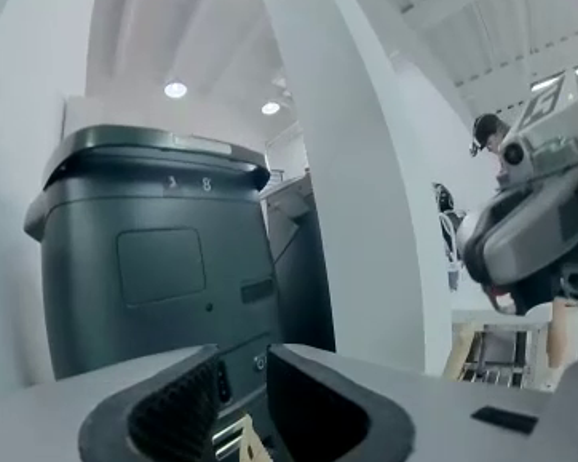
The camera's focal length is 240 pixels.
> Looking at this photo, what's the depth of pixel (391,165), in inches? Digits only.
19.3
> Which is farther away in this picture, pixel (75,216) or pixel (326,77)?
pixel (326,77)
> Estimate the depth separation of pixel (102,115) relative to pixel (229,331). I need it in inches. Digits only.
27.6
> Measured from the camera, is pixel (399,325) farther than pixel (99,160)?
yes
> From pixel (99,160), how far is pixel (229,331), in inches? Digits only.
16.4
